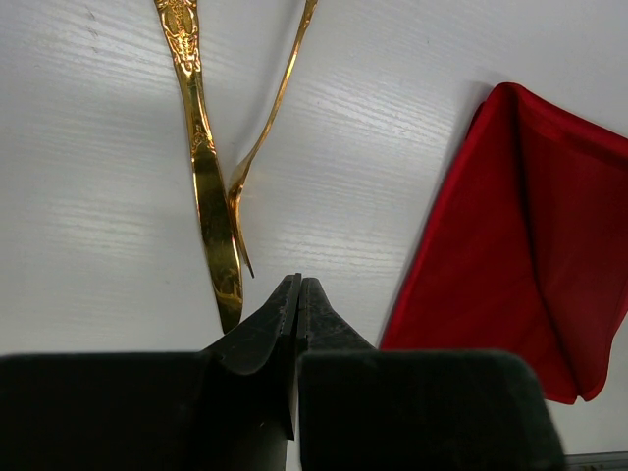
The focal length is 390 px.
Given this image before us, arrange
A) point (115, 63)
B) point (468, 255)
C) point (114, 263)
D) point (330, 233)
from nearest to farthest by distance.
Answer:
point (115, 63) < point (114, 263) < point (330, 233) < point (468, 255)

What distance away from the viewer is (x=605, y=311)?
0.348 m

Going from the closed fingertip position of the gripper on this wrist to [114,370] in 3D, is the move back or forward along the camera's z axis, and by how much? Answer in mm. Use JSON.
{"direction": "back", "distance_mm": 117}

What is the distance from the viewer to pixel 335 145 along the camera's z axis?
0.770 feet

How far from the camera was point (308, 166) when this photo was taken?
234 mm

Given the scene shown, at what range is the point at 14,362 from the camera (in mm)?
34

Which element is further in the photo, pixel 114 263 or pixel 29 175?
pixel 114 263

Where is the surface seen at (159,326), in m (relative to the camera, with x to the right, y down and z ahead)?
(-0.099, 0.054, 0.240)

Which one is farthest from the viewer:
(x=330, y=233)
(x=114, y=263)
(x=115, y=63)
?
(x=330, y=233)

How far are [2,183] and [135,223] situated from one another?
0.064 meters

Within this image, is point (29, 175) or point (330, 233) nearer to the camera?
point (29, 175)

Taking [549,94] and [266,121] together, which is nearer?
[266,121]

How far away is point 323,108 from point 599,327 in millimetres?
325

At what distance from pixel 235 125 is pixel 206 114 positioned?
1.7 cm

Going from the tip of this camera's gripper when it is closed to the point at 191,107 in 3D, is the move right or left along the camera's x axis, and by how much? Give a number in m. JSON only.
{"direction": "left", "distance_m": 0.061}

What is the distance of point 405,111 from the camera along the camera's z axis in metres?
0.240

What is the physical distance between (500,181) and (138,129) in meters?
0.238

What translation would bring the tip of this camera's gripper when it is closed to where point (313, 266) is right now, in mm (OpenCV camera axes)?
(4, 1, 108)

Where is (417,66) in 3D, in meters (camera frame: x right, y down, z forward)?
(0.061, -0.107, 0.233)

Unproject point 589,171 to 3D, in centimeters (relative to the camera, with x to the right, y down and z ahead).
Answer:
(20.7, -5.3, 28.8)

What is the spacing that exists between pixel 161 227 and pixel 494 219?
0.230 metres

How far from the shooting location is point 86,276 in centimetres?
21.8

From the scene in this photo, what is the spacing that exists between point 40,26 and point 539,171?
12.11 inches

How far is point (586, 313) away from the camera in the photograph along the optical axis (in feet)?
1.122

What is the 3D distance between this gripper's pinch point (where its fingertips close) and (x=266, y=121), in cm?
11.1

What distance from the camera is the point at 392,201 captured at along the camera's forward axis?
25.8 centimetres

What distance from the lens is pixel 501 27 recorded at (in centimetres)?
24.0
